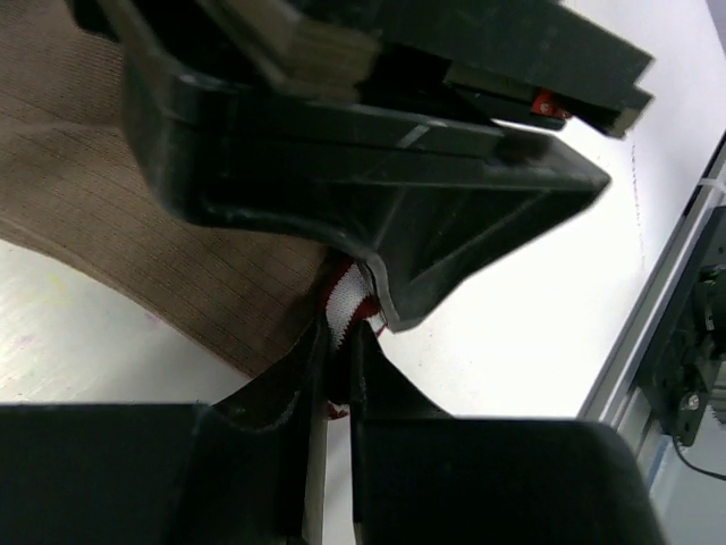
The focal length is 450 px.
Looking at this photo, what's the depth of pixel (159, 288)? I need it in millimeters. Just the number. 134
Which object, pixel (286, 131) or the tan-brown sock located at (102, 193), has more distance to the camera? tan-brown sock located at (102, 193)
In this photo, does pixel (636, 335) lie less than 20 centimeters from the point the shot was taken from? nope
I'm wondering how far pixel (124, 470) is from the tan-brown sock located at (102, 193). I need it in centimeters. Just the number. 12.1
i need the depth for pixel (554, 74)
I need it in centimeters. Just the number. 7.0
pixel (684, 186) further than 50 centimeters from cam nope
